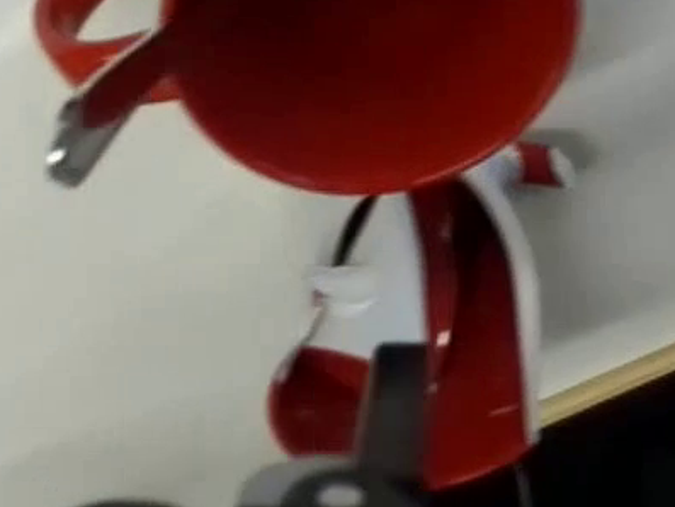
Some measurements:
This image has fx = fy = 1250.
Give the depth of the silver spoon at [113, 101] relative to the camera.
about 28.2 centimetres
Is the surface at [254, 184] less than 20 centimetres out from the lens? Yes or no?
no
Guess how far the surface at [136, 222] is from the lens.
about 44.6 centimetres
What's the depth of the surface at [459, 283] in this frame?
about 40.6 centimetres
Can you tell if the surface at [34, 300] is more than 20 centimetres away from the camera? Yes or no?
yes
